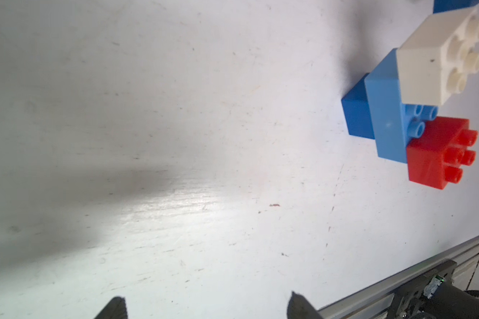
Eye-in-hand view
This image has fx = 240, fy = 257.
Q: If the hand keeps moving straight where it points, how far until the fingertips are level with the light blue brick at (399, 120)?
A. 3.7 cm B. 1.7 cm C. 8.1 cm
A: C
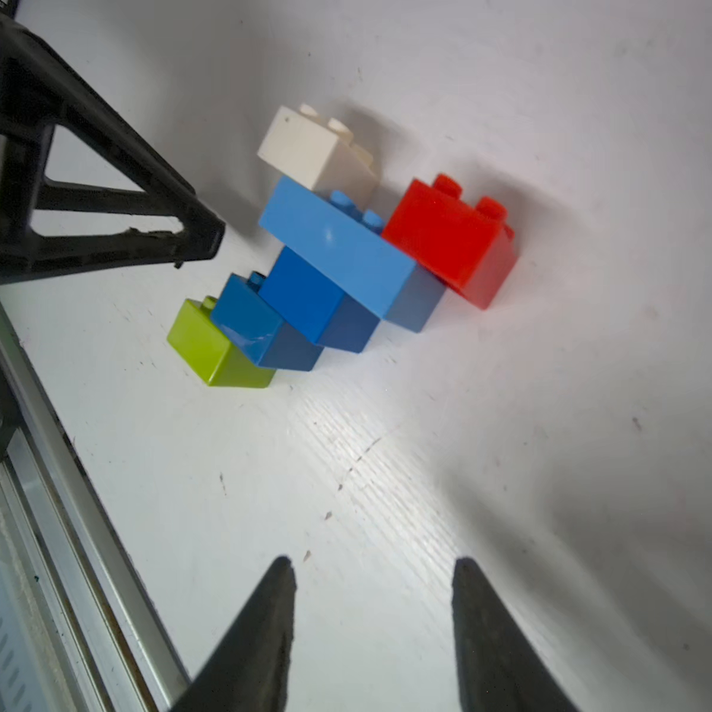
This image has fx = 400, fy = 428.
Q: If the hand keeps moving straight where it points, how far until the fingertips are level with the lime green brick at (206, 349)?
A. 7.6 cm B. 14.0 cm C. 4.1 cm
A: A
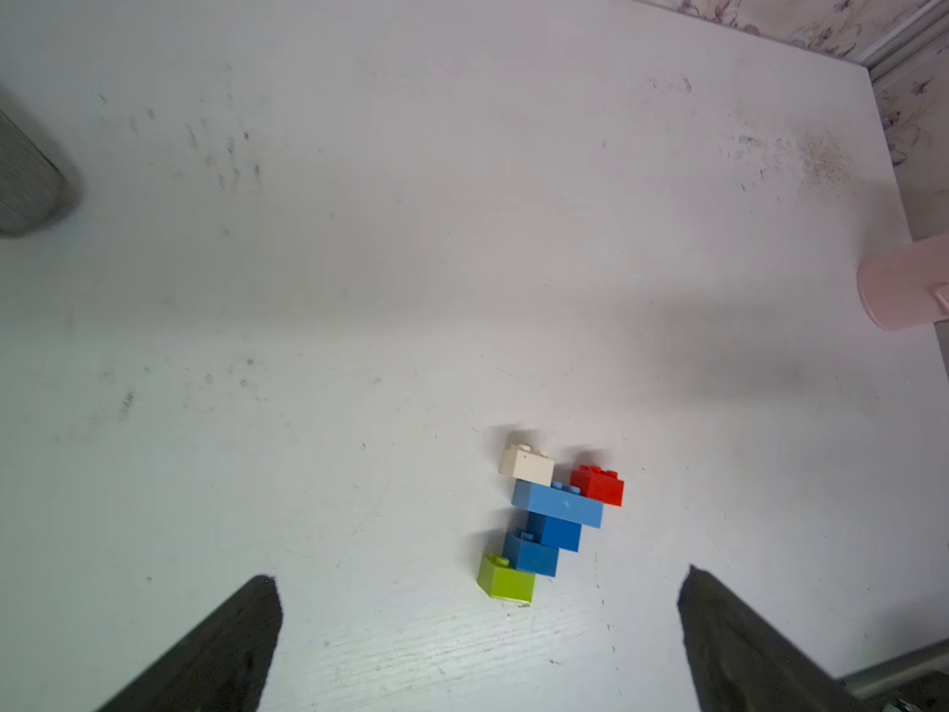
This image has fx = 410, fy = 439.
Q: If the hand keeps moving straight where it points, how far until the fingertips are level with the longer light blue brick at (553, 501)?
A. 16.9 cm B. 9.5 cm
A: A
